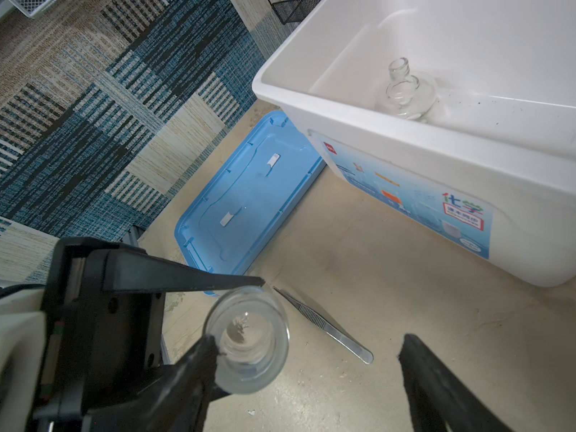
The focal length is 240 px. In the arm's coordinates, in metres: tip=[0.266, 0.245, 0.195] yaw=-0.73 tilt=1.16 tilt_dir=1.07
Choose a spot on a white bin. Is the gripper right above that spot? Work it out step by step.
White bin: pixel (534, 141)
Where the gripper would land: (398, 382)
Offset right in the picture ≈ 0.189 m
Offset up in the picture ≈ 0.195 m
Picture right, in the arm's axes = (cos(yaw), sin(yaw)) = (cos(-0.73), sin(-0.73)) = (0.745, -0.667)
Picture up, in the arm's axes = (-sin(yaw), cos(yaw)) = (0.667, 0.745)
Move = offset right * picture right + offset up * picture up = 0.189 * (0.745, -0.667) + 0.195 * (0.667, 0.745) = (0.271, 0.019) m
Goal = tip + move = (0.266, 0.245) + (0.271, 0.019) = (0.537, 0.264) m
Distance to move = sqrt(0.271^2 + 0.019^2) = 0.272 m
Lined up (within 0.02 m)? 0.272 >= 0.02, so no
